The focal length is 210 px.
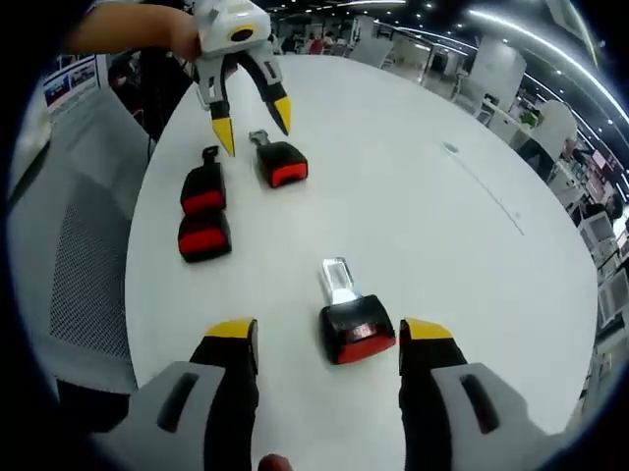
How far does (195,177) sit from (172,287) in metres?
0.129

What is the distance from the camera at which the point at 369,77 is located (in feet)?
2.329

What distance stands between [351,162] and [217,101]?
0.213 metres

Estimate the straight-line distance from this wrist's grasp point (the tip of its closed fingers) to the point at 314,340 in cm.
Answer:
3.9

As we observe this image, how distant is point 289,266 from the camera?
0.194 meters

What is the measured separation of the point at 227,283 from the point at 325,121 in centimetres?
36.0

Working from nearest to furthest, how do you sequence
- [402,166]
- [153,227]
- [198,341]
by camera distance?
[198,341], [153,227], [402,166]

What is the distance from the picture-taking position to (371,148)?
0.346 meters

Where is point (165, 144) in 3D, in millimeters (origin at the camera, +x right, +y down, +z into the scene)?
(-320, -188, 313)

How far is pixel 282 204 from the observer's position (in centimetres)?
24.0

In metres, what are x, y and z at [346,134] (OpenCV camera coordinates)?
(0.049, -0.190, 0.361)

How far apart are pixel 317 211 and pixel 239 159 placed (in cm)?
15.7

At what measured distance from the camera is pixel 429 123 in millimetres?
487

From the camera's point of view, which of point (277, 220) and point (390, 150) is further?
point (390, 150)

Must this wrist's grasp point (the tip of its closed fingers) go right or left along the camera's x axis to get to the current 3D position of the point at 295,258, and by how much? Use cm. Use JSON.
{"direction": "left", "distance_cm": 2.8}

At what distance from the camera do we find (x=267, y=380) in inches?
5.13

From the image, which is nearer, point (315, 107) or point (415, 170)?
point (415, 170)

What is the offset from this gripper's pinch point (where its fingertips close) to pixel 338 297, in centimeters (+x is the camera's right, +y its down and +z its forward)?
(1.1, -0.9, 4.5)

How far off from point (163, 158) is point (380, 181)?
0.382 metres

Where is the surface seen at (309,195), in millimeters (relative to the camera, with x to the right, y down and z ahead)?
(-14, -49, 254)

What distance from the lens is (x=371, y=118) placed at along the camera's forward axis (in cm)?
42.3

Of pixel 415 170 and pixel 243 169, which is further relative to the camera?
pixel 415 170

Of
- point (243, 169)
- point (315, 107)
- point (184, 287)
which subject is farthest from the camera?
point (315, 107)

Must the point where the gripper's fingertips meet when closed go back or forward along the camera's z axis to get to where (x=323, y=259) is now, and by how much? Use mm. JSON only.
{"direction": "forward", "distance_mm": 76}

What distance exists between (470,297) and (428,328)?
15.9 cm

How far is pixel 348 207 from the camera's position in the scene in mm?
249

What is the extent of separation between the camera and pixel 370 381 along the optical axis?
0.136m
